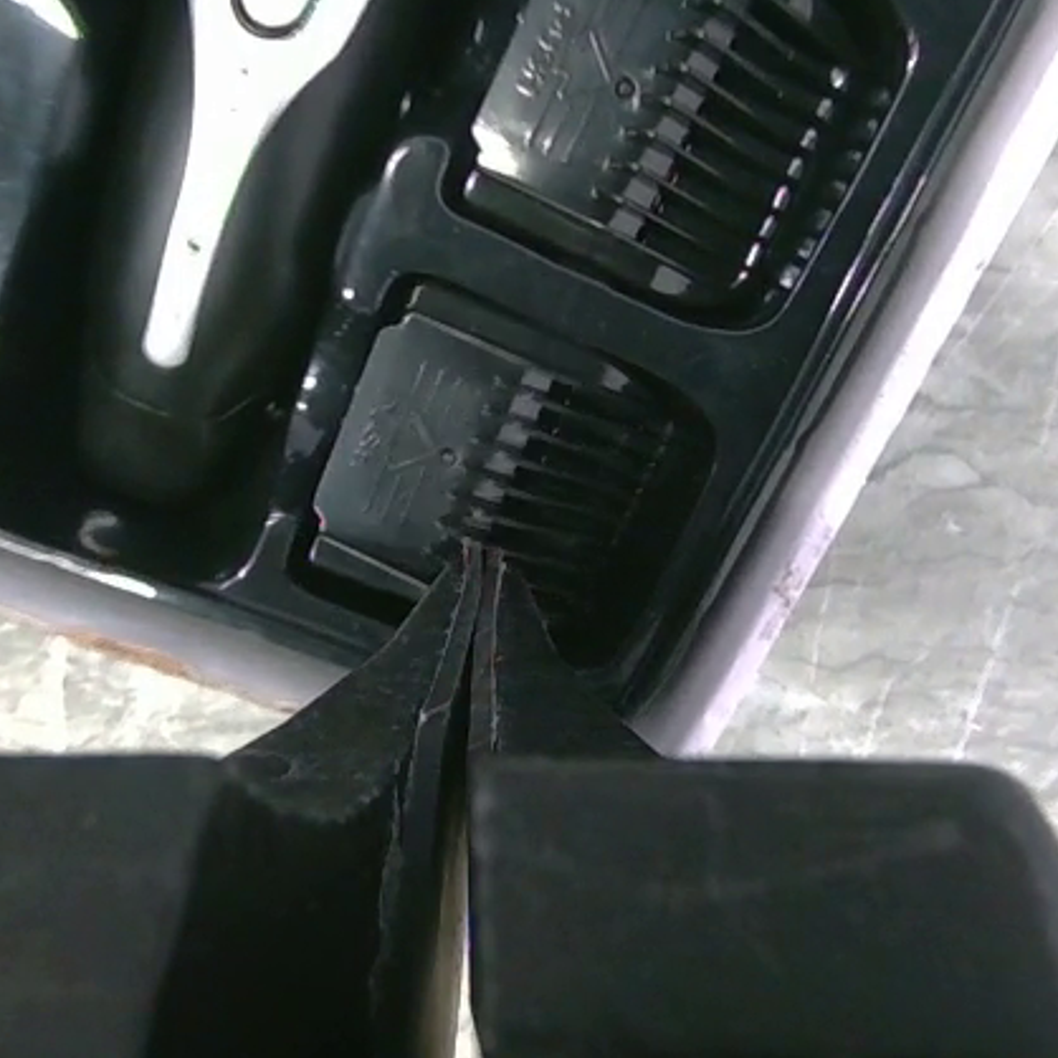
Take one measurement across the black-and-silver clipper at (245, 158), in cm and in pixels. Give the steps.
Real size ≈ 3.1 cm
Edge pixels: (132, 118), (351, 196)
Size in pixels = sqrt((351 - 132)^2 + (196 - 118)^2) = 232 px
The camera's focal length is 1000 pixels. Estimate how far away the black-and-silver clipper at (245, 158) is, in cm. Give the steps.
Distance = focal length * real size / size in pixels = 1000 * 3.1 / 232 = 13.4 cm
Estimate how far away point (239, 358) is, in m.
0.153
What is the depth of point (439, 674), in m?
0.097
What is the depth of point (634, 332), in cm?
14.5
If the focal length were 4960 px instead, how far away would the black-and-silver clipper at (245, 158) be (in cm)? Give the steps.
Distance = focal length * real size / size in pixels = 4960 * 3.1 / 232 = 66.3 cm
